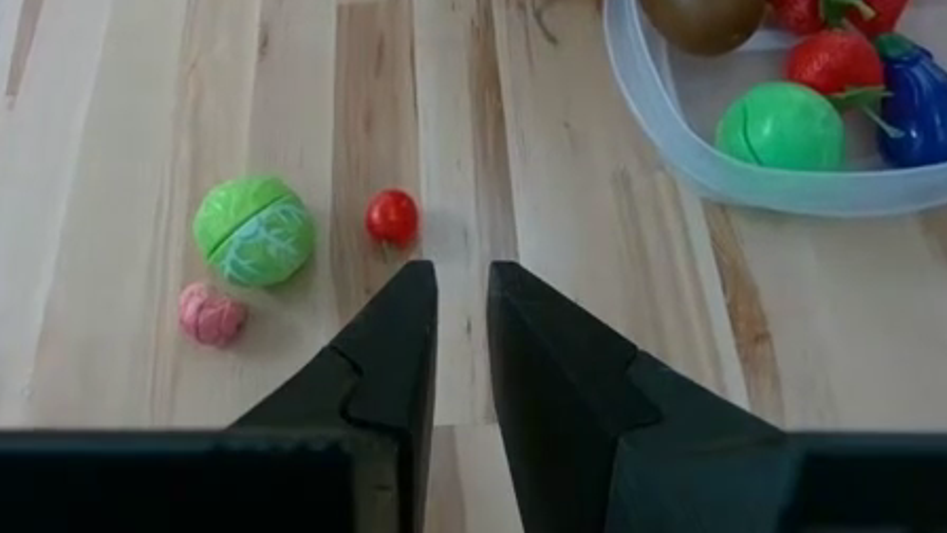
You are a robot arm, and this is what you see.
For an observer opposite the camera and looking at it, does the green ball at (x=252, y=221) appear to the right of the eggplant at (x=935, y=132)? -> yes
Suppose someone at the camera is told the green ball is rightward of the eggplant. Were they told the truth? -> no
